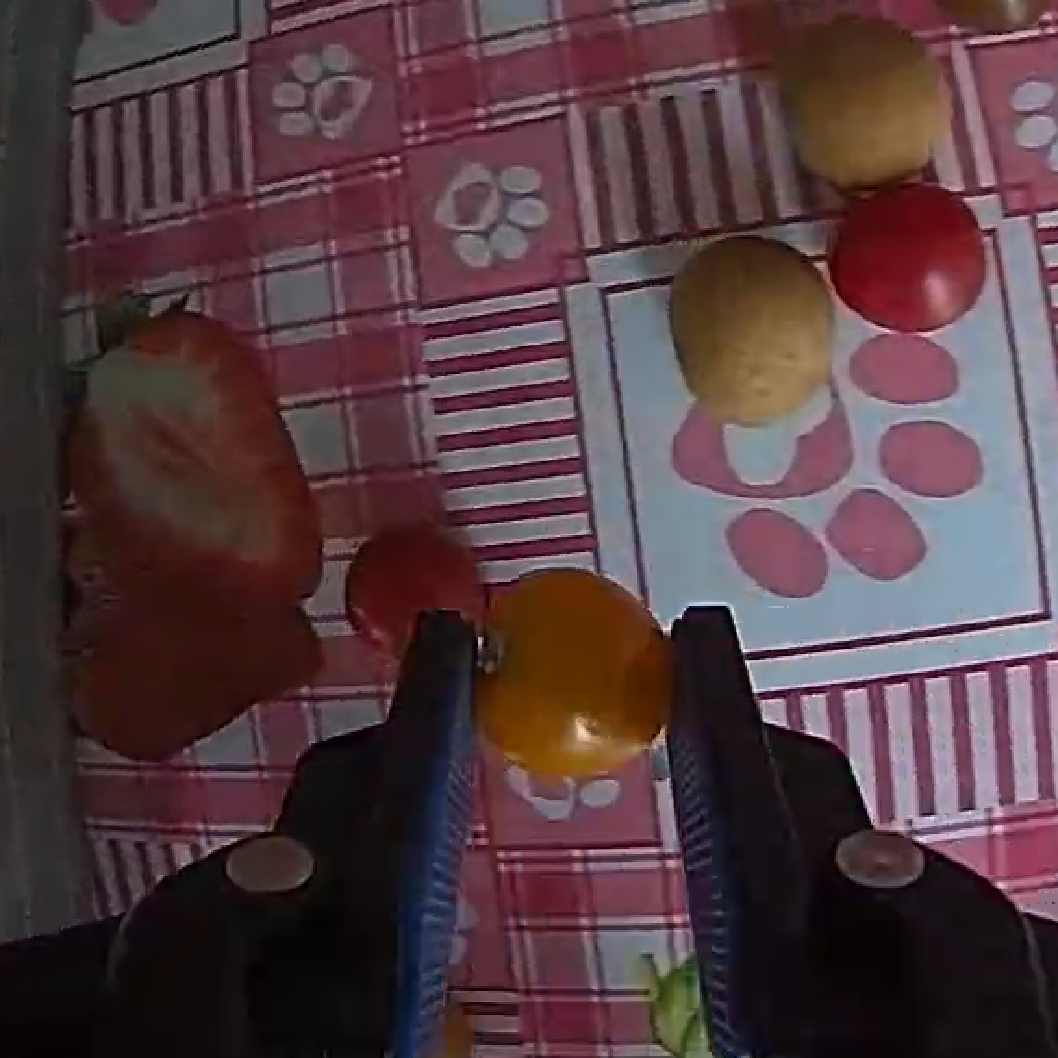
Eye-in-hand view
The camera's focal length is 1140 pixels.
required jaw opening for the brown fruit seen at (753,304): 23mm
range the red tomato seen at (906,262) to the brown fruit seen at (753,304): 23mm
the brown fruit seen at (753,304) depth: 158mm
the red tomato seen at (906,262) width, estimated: 22mm
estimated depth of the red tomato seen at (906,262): 157mm
